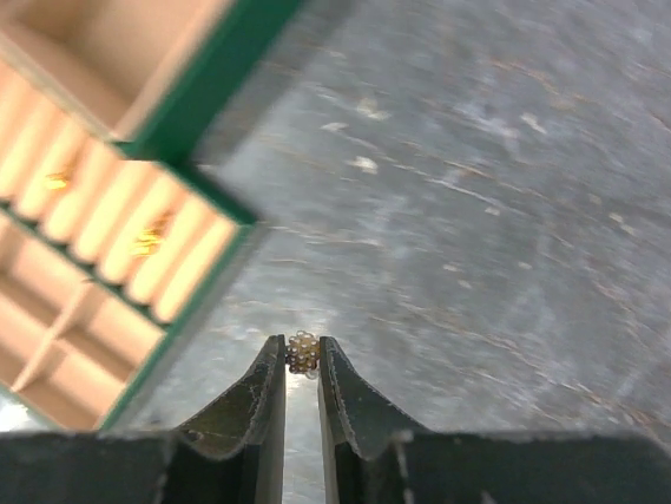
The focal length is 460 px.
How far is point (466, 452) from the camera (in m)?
0.033
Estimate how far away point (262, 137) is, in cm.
22.0
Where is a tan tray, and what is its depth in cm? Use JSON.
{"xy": [113, 56], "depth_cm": 21.4}
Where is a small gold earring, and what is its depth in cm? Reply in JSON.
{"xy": [150, 239], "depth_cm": 21.4}
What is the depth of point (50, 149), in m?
0.214
